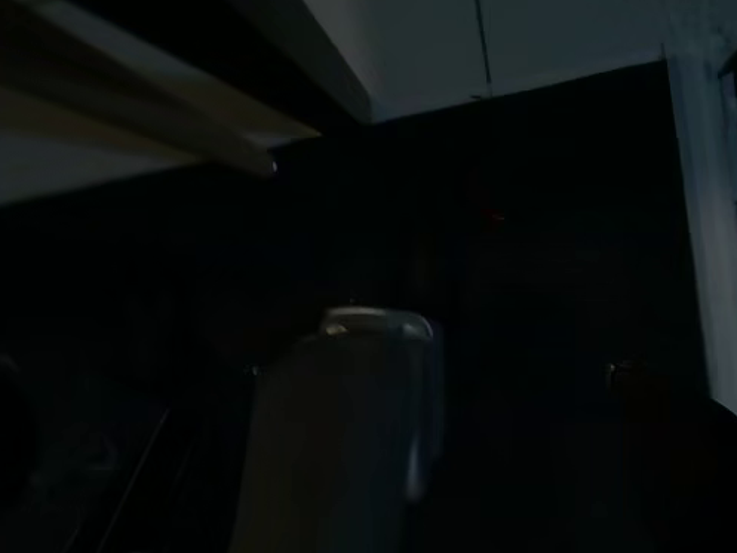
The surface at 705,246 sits 57.4 cm from the camera.
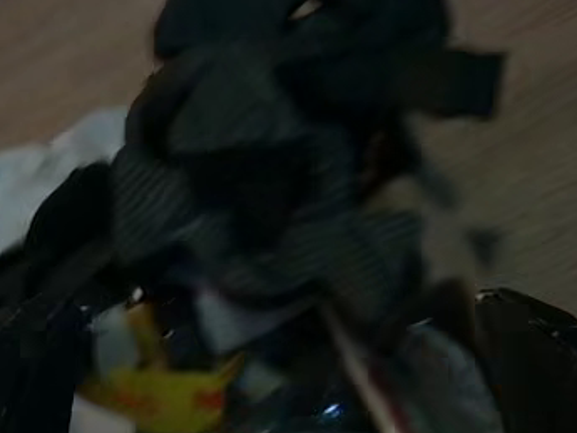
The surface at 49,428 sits 8.3 cm from the camera.
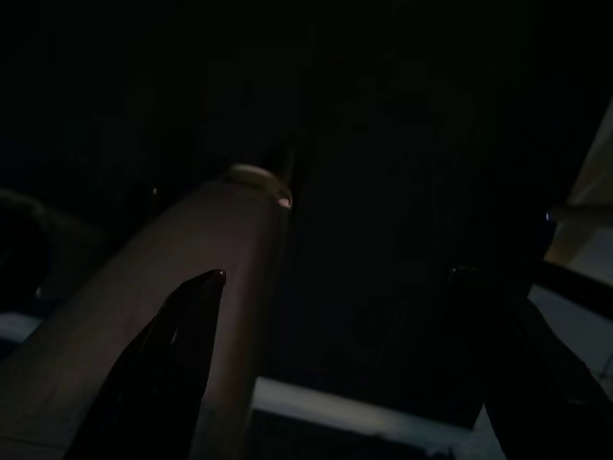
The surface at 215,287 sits 10.3 cm from the camera.
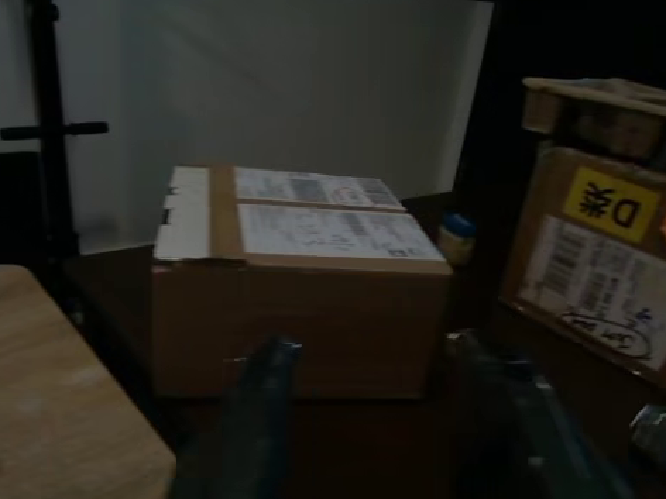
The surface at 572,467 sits 6.9 cm from the camera.
